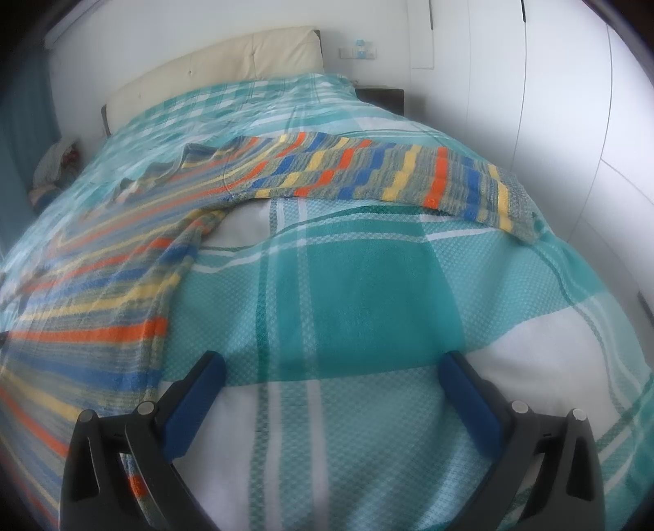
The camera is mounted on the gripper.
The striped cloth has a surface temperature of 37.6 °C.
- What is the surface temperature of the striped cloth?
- 37.6 °C
- If I'm looking through this camera, how far away is the surface at x=521, y=179? A rough figure will do.
- ~71 cm
- How much distance separates the camera from the dark bedside table located at x=380, y=98? A rough figure will do.
- ~116 cm
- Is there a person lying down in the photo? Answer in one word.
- No
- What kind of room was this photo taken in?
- A bedroom
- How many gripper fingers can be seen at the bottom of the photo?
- Two
